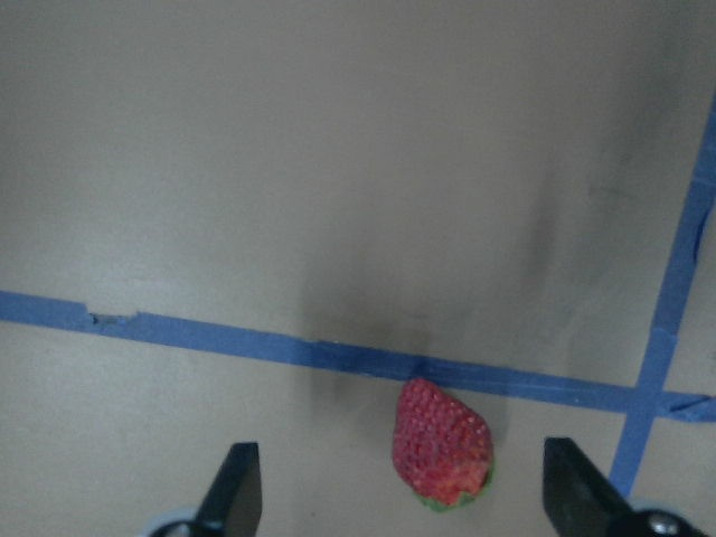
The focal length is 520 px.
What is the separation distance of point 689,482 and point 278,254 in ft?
0.548

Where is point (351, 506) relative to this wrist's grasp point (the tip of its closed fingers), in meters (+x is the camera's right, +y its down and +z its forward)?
(-0.015, 0.025, 0.022)

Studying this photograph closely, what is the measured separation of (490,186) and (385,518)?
0.121m

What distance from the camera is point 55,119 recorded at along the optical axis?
0.154 meters

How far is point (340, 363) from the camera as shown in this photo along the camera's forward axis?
17.2cm

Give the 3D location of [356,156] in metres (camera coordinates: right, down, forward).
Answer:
(-0.001, -0.035, 0.159)

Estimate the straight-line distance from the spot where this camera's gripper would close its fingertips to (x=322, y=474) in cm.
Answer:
3.4

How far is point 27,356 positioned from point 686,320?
21.7 centimetres

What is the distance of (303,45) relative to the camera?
152 millimetres

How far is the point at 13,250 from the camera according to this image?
0.161 metres

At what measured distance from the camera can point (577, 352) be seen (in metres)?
0.174

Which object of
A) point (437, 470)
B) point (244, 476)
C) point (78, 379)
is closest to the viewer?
point (244, 476)

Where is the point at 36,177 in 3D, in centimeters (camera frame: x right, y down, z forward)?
(-9.8, -2.8, 15.7)

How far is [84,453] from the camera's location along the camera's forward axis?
175 mm

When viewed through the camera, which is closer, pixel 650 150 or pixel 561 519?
pixel 561 519

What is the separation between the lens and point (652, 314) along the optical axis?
173 mm

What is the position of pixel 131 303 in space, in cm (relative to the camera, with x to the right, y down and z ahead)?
(-7.2, 1.1, 16.5)

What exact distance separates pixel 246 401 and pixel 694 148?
0.165m

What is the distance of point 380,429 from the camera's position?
177 mm

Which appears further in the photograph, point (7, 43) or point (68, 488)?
point (68, 488)

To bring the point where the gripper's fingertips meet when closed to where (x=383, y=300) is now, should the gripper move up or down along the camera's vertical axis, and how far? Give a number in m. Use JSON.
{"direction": "up", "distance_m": 0.048}

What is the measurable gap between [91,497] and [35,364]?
0.165 feet

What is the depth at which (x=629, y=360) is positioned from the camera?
0.176 m

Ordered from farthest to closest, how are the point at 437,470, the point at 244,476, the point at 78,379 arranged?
the point at 78,379 > the point at 437,470 > the point at 244,476

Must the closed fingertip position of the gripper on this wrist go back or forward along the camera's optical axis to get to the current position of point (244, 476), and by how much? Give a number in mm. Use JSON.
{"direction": "back", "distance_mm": 31}

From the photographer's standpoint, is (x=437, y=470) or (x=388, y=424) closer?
(x=437, y=470)
